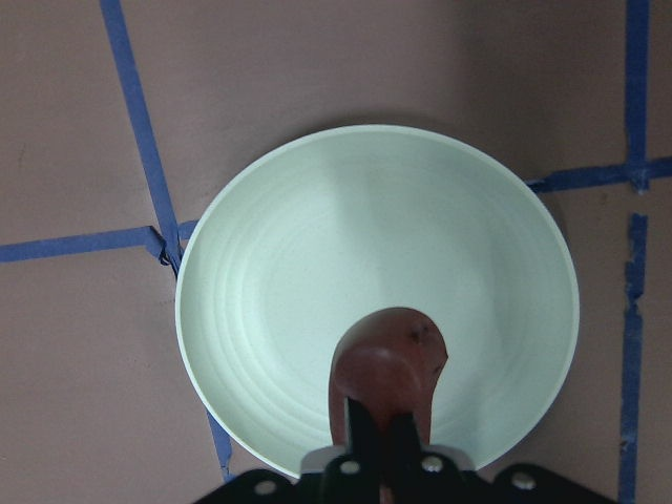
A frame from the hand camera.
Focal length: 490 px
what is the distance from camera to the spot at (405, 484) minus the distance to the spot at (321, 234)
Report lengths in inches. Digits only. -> -5.6
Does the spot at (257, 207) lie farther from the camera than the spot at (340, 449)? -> yes
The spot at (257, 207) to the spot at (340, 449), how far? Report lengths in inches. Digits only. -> 5.7
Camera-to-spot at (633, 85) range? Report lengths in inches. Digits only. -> 8.9
